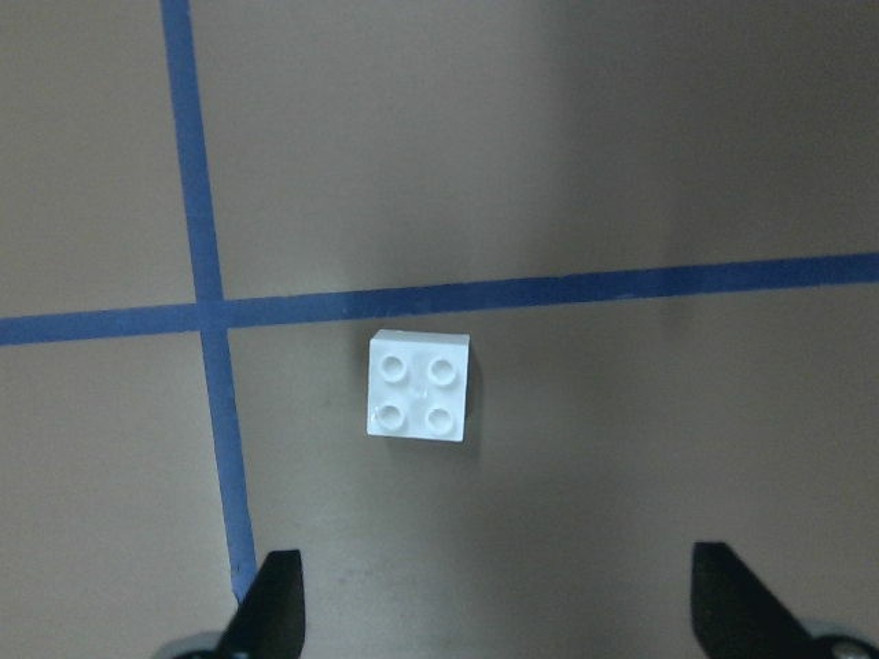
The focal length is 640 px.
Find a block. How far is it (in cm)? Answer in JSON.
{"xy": [416, 398], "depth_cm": 20.5}
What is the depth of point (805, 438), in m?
0.222
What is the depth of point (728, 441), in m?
0.223
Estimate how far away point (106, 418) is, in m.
0.232
